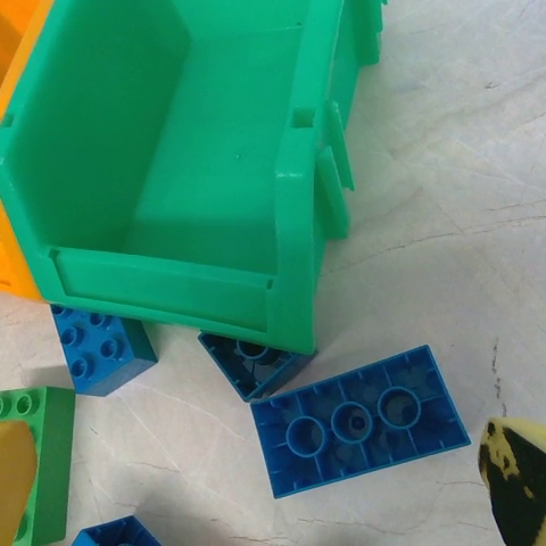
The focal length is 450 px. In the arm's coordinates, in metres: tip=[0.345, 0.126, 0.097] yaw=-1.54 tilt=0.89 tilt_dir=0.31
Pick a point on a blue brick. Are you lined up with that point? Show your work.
Blue brick: at (360, 420)
Where the gripper would land if lowered vertically: (317, 446)
Gap right in the image ≈ 0.014 m
Gap up in the image ≈ 0.008 m
Image right, in the arm's axes = (cos(yaw), sin(yaw)) = (cos(-1.54), sin(-1.54)) = (0.031, -1.000)
Image up, in the arm's axes = (-sin(yaw), cos(yaw)) = (1.000, 0.031)
Move = gap right × image right + gap up × image up = 0.014 × (0.031, -1.000) + 0.008 × (1.000, 0.031) = (0.008, -0.014) m
Goal = tip + move = (0.345, 0.126) + (0.008, -0.014) = (0.353, 0.112) m
Distance to move = √(0.008² + (-0.014)²) = 0.016 m
Lined up (within 0.02 m)? 0.016 < 0.02, so yes
